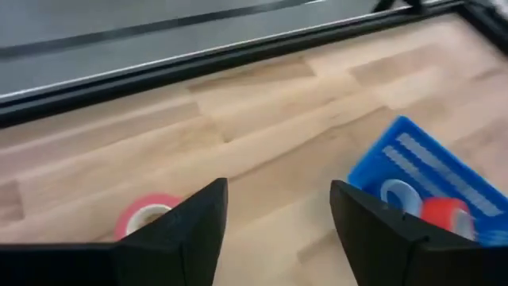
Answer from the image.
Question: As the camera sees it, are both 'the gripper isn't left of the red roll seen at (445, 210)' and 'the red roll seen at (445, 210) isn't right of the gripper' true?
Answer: No.

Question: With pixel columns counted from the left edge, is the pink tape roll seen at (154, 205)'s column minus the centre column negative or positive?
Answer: Negative.

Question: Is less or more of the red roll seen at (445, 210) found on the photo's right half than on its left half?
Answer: More.

